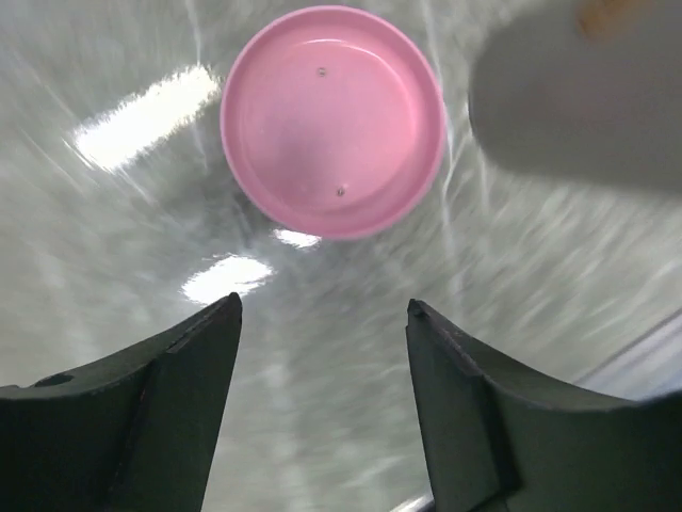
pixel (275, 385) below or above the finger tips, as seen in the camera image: below
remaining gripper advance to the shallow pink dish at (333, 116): 4.8 in
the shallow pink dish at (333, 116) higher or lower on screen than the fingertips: higher
